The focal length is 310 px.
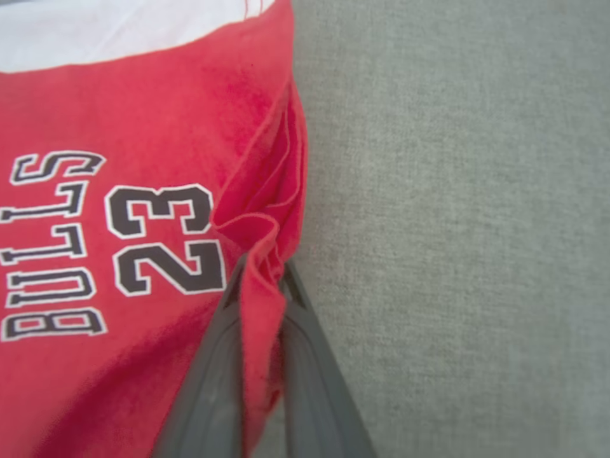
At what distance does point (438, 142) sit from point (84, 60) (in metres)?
0.144

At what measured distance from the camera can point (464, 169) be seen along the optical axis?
0.115 m

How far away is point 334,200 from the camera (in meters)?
0.107

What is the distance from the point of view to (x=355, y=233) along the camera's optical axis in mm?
105

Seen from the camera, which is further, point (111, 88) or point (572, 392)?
point (111, 88)

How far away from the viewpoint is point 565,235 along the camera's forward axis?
0.112m

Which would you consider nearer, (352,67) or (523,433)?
(523,433)

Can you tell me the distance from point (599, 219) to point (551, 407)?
67mm

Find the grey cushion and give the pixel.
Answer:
(472,191)

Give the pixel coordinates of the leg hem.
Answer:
(294, 146)

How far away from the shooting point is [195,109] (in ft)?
0.388

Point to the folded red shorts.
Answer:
(60, 254)

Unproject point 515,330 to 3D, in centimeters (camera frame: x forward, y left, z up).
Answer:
(10.2, -6.7, -3.2)

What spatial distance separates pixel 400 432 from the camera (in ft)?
0.298

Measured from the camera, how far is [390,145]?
11.5 centimetres

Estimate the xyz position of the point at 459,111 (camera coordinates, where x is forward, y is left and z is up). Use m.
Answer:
(0.122, -0.057, 0.043)

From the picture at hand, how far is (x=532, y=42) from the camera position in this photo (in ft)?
0.448

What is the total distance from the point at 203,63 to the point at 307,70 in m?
0.042
